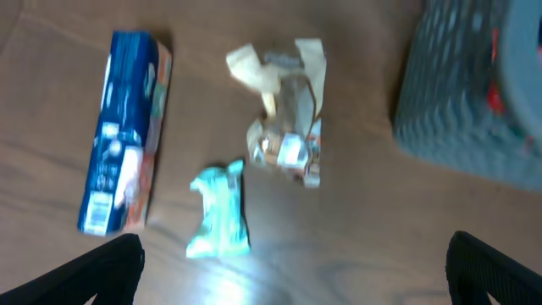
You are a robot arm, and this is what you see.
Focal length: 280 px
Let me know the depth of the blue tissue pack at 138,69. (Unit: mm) 356 millimeters
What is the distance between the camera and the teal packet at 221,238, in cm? 37.0 centimeters
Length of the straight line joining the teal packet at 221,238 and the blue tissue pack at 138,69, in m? 0.249 meters
